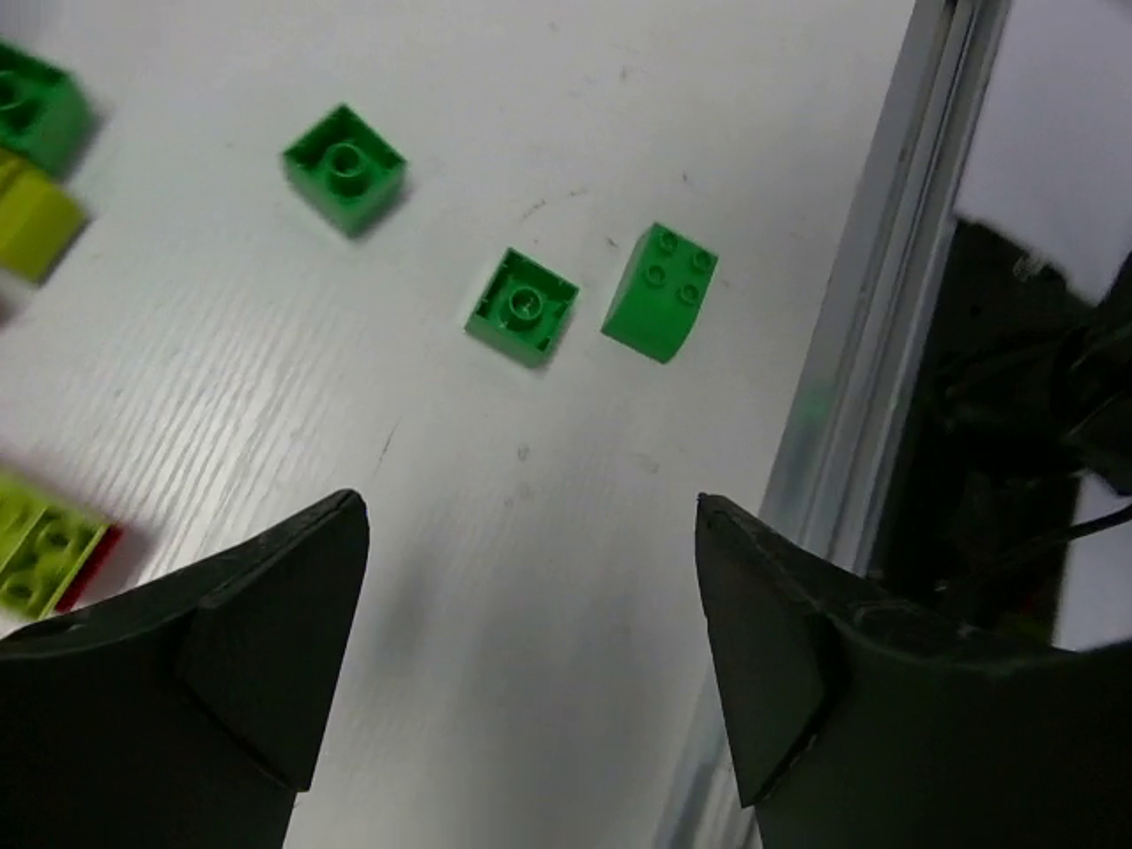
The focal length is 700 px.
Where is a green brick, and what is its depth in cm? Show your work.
Position in the image: (340, 167)
Edge pixels: (311, 203), (379, 136)
Size in pixels = √((379 - 311)² + (203 - 136)²) = 95 px
Actual size ≈ 3.5 cm
Depth = focal length · actual size / size in pixels = 700 · 3.5 / 95 = 25.8 cm
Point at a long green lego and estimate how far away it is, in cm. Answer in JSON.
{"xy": [48, 540], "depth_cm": 19.6}
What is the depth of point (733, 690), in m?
0.12
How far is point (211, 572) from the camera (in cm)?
9.7
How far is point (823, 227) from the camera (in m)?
0.33
